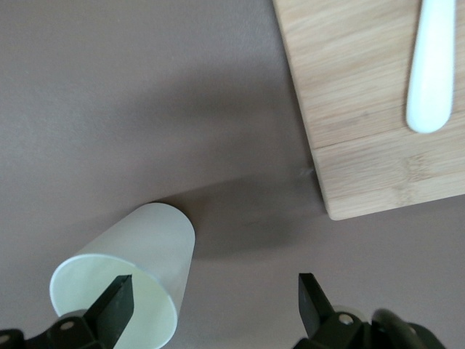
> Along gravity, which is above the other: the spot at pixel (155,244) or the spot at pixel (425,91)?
It's the spot at pixel (155,244).
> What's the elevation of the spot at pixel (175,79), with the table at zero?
Its height is 0.0 cm.
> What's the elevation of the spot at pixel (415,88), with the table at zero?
Its height is 1.7 cm.
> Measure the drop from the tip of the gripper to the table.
The tips are 6.3 cm up.
